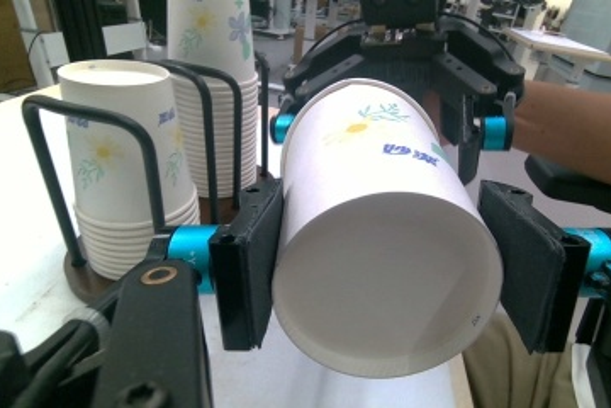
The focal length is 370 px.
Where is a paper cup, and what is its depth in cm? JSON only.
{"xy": [389, 276], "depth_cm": 8.3}
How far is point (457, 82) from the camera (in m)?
0.19
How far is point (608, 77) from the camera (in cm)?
343.0
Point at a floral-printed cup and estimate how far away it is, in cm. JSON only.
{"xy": [209, 22], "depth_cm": 25.7}
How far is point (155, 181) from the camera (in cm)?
19.3
